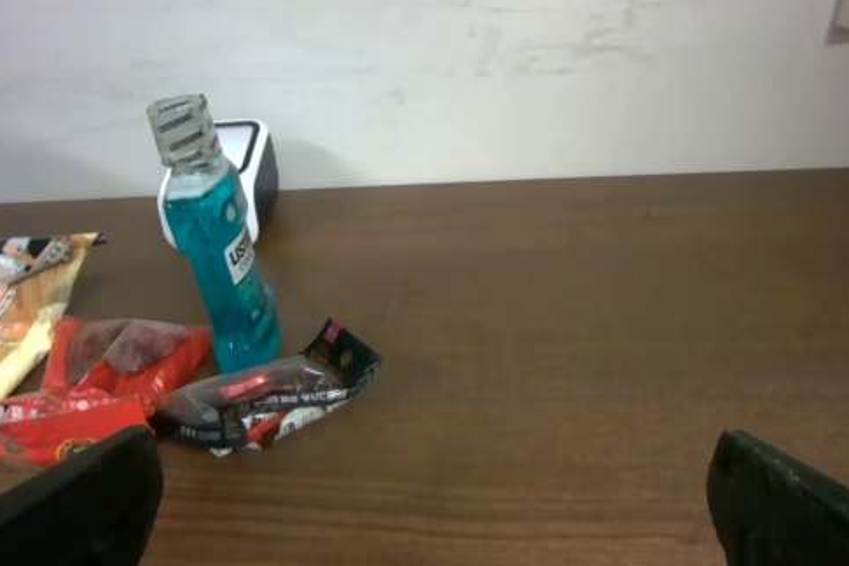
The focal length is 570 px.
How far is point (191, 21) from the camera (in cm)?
56.4
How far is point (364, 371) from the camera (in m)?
0.34
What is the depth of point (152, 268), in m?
0.51
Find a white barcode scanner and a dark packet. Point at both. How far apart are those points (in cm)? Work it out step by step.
White barcode scanner: pixel (245, 135), depth: about 55.5 cm
Dark packet: pixel (233, 411), depth: about 30.9 cm
Difference across the image: about 21.4 cm
Depth difference = 55.5 - 30.9 = 24.6 cm
Total distance = sqrt(difference across the image^2 + depth difference^2) = sqrt(21.4^2 + 24.6^2) = 32.6 cm
